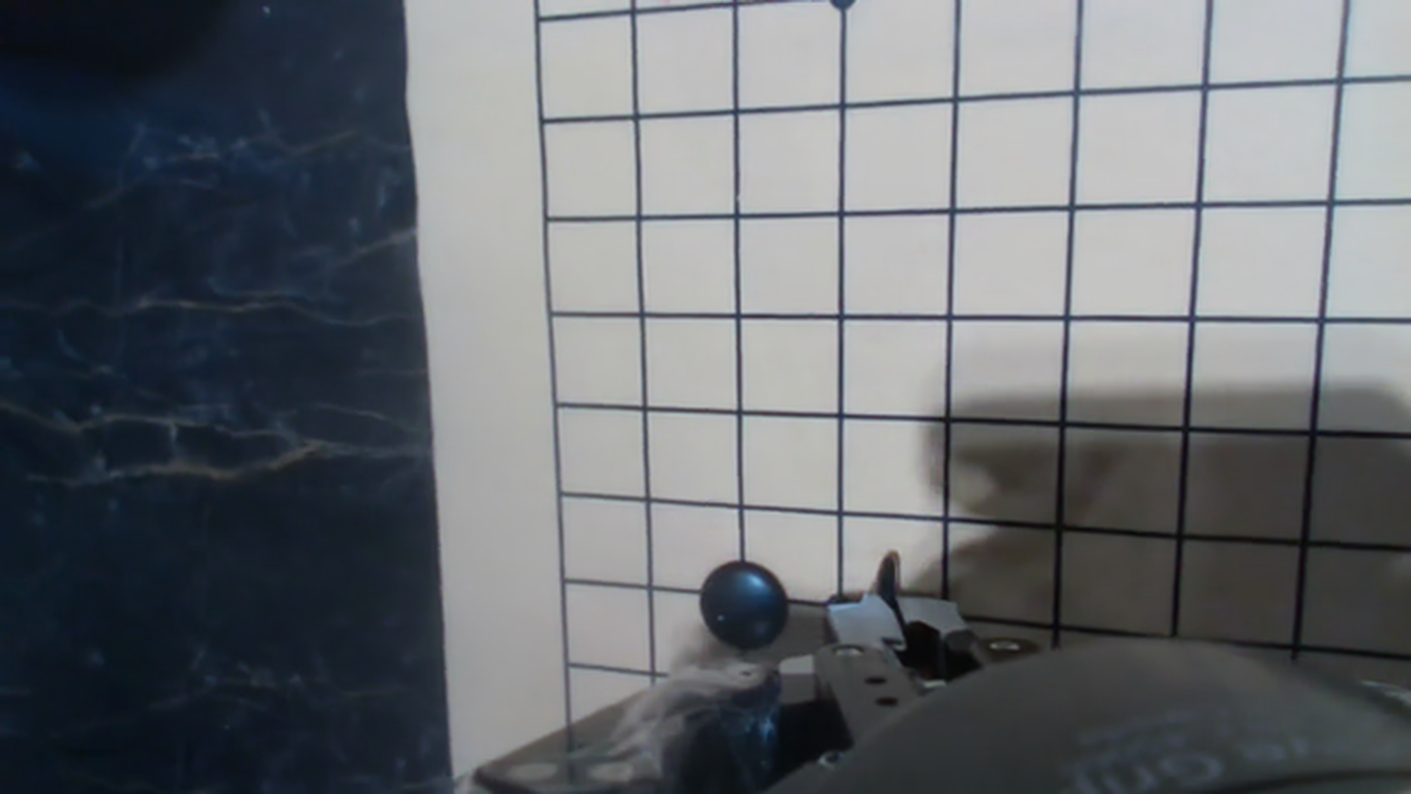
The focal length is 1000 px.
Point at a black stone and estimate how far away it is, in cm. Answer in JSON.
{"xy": [746, 596], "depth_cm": 23.8}
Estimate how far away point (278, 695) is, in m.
0.287
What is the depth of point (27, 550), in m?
0.305
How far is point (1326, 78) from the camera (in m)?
0.190
